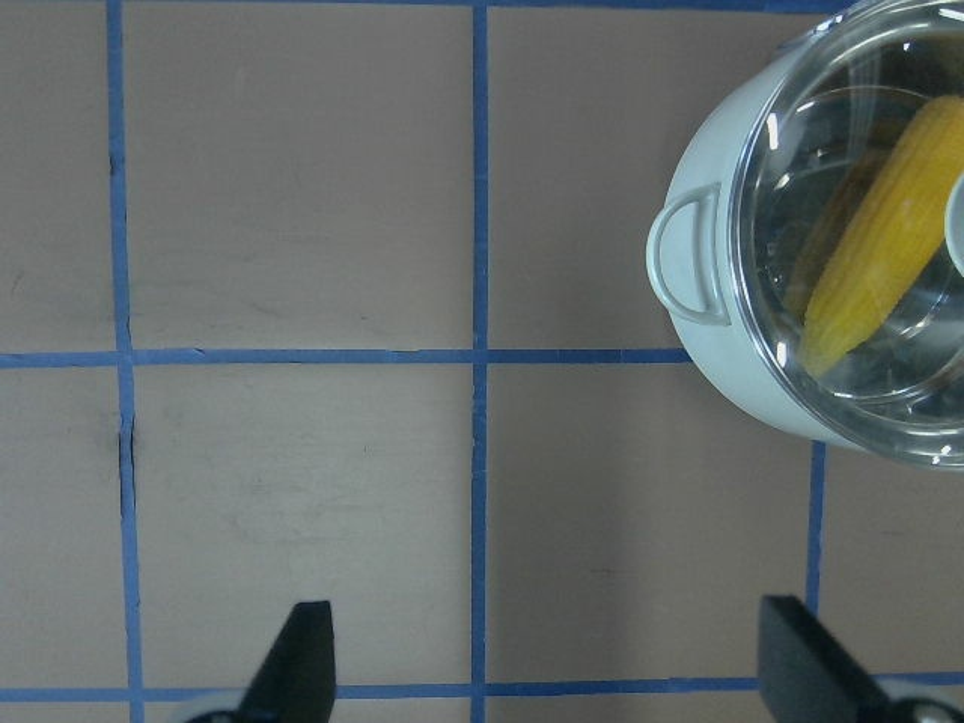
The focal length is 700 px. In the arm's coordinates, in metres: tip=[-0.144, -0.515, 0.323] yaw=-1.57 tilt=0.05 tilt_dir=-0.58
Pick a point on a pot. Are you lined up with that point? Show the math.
Pot: at (741, 362)
Where the gripper would land: (490, 418)
Offset right in the image ≈ 0.130 m
Offset up in the image ≈ 0.045 m
Image right, in the arm's axes = (cos(yaw), sin(yaw)) = (cos(-1.57), sin(-1.57)) = (0.001, -1.000)
Image up, in the arm's axes = (-sin(yaw), cos(yaw)) = (1.000, 0.001)
Move = offset right × image right + offset up × image up = 0.130 × (0.001, -1.000) + 0.045 × (1.000, 0.001) = (0.045, -0.130) m
Target = tip + move = (-0.144, -0.515) + (0.045, -0.130) = (-0.099, -0.645) m
Length of the move = √(0.045² + (-0.130)²) = 0.138 m
Lined up (within 0.02 m)? 0.138 ≥ 0.02, so no
